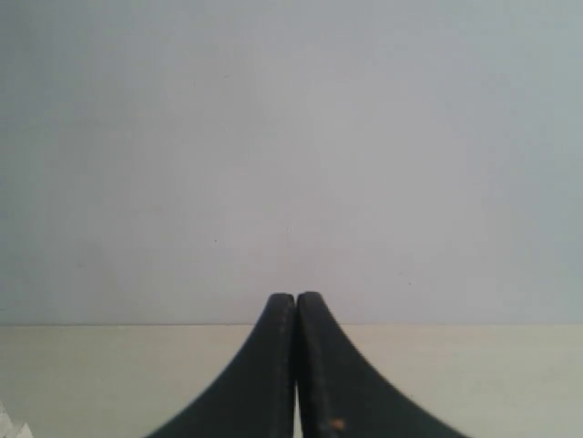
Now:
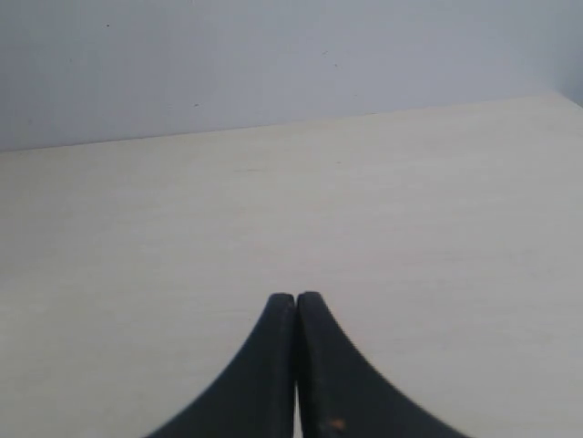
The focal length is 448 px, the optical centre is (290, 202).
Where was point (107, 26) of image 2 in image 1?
[219, 242]
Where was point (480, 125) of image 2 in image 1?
[553, 362]
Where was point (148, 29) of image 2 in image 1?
[252, 247]
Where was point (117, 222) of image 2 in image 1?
out of view
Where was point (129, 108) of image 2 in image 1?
[226, 301]
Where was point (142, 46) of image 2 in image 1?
[245, 258]
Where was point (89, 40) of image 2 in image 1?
[202, 251]
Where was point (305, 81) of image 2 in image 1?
[384, 294]
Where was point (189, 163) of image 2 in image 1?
hidden
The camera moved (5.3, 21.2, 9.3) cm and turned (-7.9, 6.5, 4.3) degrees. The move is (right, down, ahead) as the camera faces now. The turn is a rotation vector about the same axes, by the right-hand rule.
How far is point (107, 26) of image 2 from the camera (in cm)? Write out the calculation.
Match in image 1: (219, 242)
Lens distortion: small
With the camera's turn undone = (219, 242) rotated by (7.9, -6.5, -4.3) degrees = (167, 188)
Shift in y = 188 - 26 = 162 px
Pixels from centre = 188 - 202 = -14 px
Depth = (focal length × move down - pixels from centre × move ahead) / shift = (448 × 21.2 - (-14) × 9.3) / 162 = (9497.6 - (-130.2)) / 162 = 9627.8 / 162 = 59.4 cm
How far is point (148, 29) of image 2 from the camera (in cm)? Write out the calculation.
Match in image 1: (252, 247)
Lens distortion: small
With the camera's turn undone = (252, 247) rotated by (7.9, -6.5, -4.3) degrees = (202, 190)
Shift in y = 190 - 29 = 161 px
Pixels from centre = 190 - 202 = -12 px
Depth = (focal length × move down - pixels from centre × move ahead) / shift = (448 × 21.2 - (-12) × 9.3) / 161 = (9497.6 - (-111.6)) / 161 = 9609.2 / 161 = 59.7 cm
